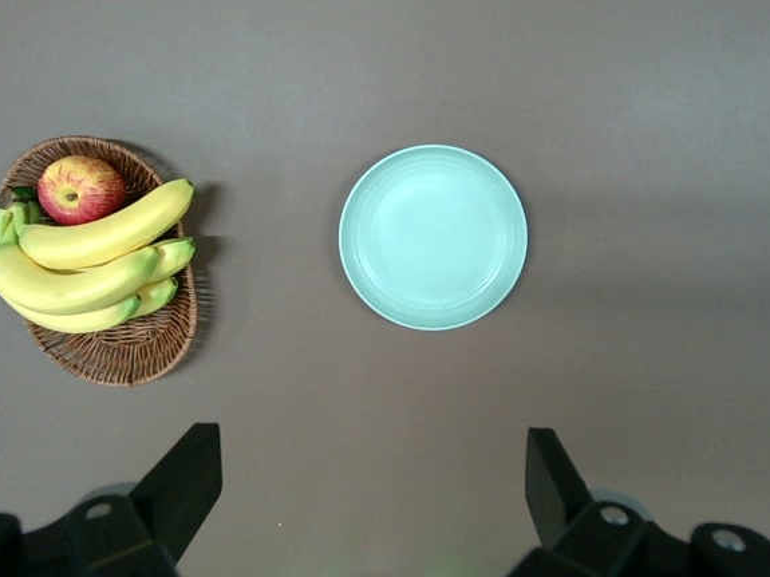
If I want the fingers aimed exactly at the pale mint-green plate at 434,232, how do I shift them without going forward (centimeters)? Format: JSON Positive means right and up.
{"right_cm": 3.9, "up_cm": 5.8}
From the tips of the fingers, how far forward along the approach axis is the pale mint-green plate at 434,232 (centimeters)? Format: JSON
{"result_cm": 41.0}
